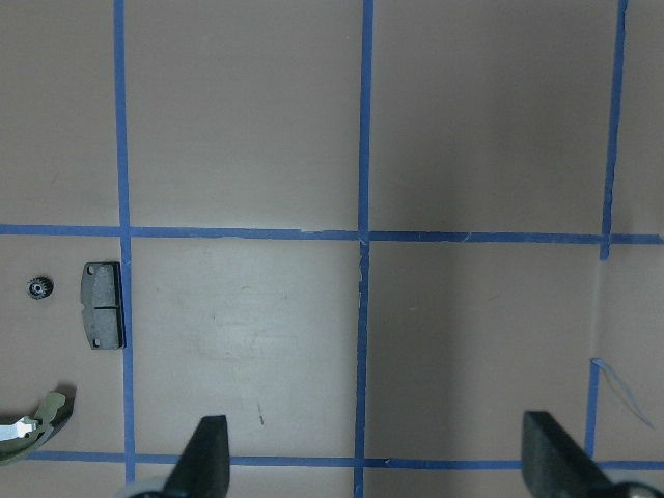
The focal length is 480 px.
Please tell me the depth of pixel (280, 415) as seen from the camera. Tell me briefly.
=> Around 50.1 centimetres.
how far is it pixel (574, 239) to pixel (508, 158)
Tell me briefly.
=> Just about 10.6 centimetres.
distance from camera to pixel (508, 158)? Tell me briefly.
=> Somewhere near 47.5 centimetres.
From the viewpoint of this shot, is pixel (574, 239) under 20 centimetres away?
=> Nope.
